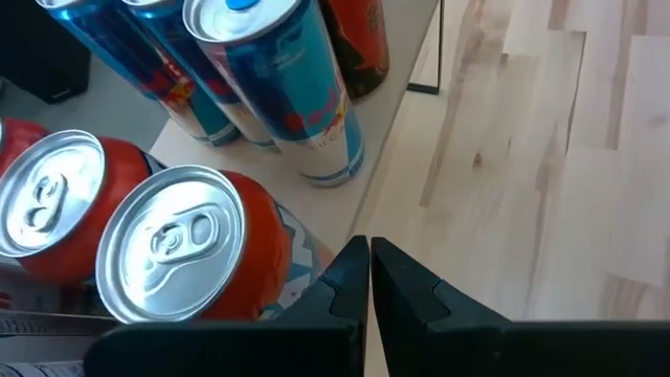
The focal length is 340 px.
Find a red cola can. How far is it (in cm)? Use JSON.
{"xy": [68, 181], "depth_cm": 13.3}
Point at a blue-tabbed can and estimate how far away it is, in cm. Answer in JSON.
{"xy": [262, 37], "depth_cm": 12.3}
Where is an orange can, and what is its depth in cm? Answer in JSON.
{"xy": [210, 256], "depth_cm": 10.4}
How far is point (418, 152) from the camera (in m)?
0.394
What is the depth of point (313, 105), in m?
0.162
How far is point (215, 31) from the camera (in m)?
0.128
